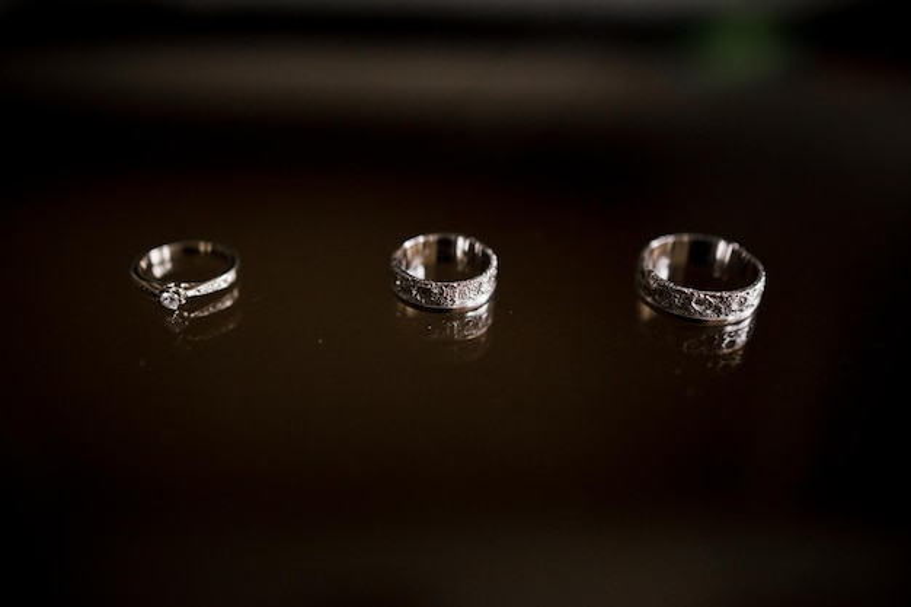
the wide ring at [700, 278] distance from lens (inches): 9.3
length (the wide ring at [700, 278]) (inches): 0.9
